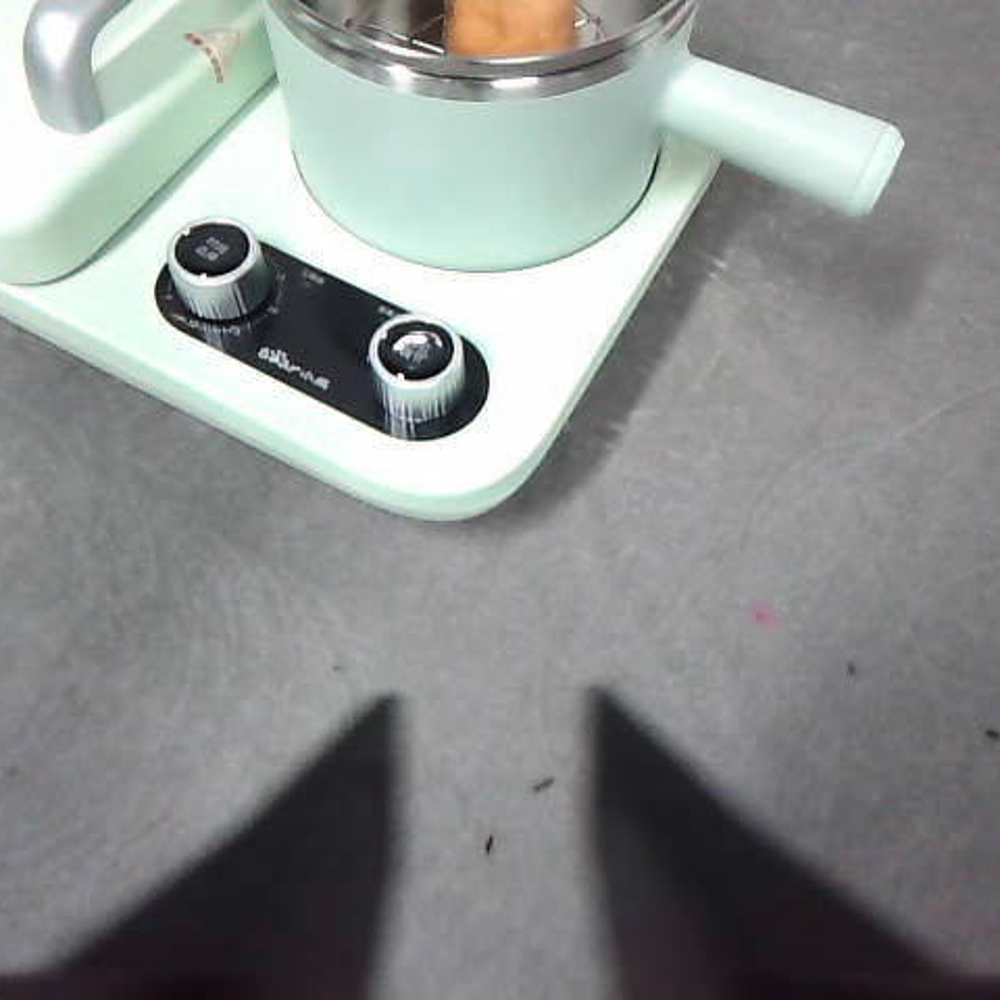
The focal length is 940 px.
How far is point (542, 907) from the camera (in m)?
0.31
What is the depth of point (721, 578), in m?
0.37
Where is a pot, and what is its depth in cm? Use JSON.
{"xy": [465, 165], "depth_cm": 31.9}
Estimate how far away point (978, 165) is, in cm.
47.8
